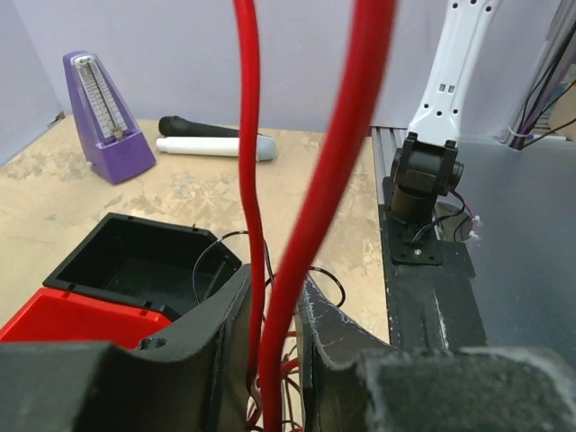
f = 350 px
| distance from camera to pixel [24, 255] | 49.7 centimeters |
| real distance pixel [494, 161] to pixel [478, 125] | 10.5 centimeters |
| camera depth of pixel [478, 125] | 74.1 centimeters |
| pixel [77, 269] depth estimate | 40.1 centimeters |
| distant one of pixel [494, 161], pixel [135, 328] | Pixel [494, 161] |
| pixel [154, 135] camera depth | 75.0 centimeters |
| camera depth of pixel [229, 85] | 75.1 centimeters |
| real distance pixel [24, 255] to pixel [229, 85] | 49.0 centimeters |
